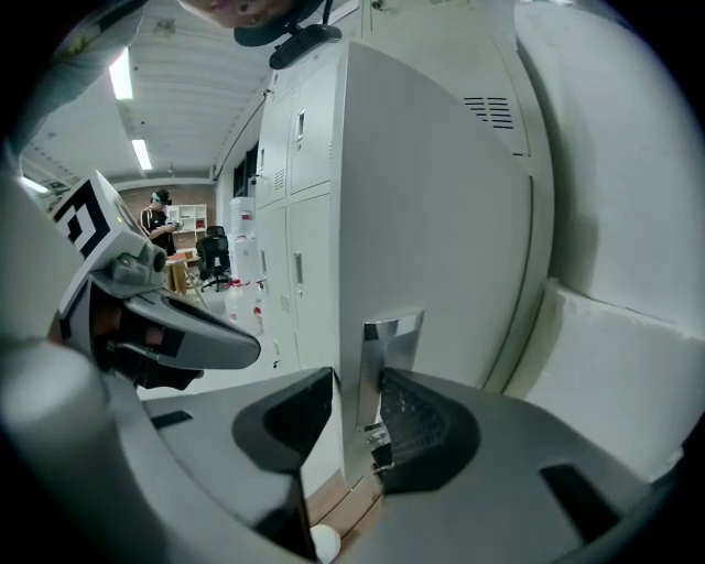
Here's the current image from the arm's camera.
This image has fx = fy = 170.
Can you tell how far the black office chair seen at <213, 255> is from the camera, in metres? Maybe 2.426 metres.
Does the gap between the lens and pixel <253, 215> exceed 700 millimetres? yes
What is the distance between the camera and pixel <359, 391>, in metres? Roughly 0.096 metres.
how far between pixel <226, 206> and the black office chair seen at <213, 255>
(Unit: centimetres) Roughly 145.1 centimetres in a straight line.
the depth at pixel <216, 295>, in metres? Roughly 2.453 metres from the viewpoint.
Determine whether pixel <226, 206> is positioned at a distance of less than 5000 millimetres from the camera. yes
